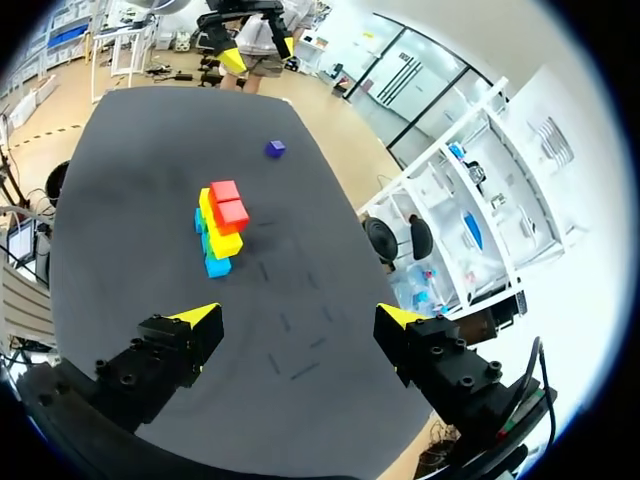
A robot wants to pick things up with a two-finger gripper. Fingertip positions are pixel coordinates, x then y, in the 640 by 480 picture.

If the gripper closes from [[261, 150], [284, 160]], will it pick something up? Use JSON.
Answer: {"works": false, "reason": "slips"}

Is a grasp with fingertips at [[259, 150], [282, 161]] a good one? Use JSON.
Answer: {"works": false, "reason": "slips"}

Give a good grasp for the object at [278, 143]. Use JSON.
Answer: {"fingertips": [[263, 145], [285, 156]]}

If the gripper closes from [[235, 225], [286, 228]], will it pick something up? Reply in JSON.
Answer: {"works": false, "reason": "finger_hits_object"}

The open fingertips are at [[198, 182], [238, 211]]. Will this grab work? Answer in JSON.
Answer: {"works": false, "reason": "slips"}

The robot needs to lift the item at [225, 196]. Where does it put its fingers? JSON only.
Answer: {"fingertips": [[193, 215], [247, 205]]}

